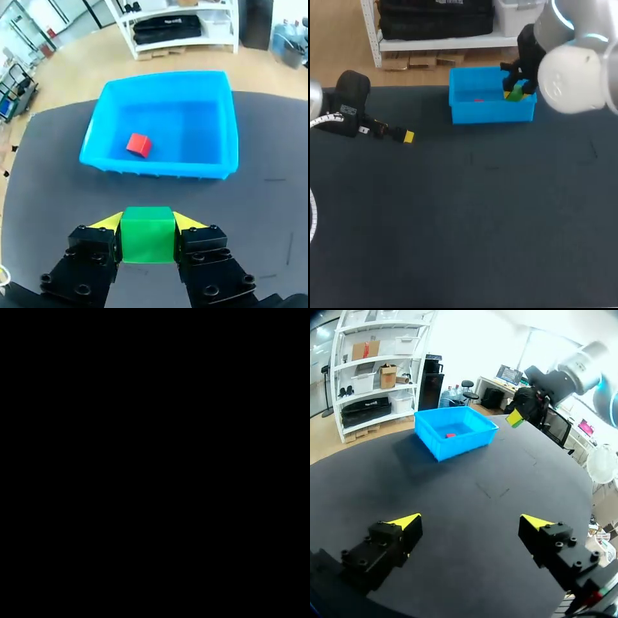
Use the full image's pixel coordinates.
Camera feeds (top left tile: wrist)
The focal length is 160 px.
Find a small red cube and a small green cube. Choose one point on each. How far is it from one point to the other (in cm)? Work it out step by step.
Small red cube: pixel (139, 144), depth: about 25.8 cm
Small green cube: pixel (147, 236), depth: about 8.9 cm
Offset across the image: about 7.1 cm
Depth offset = 25.8 - 8.9 = 16.9 cm
Distance = sqrt(offset across the image^2 + depth offset^2) = sqrt(7.1^2 + 16.9^2) = 18.3 cm
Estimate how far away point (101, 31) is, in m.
2.25
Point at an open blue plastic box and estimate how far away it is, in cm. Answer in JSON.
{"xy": [155, 166], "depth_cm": 19.5}
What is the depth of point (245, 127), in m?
0.25
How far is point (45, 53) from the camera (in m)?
2.58
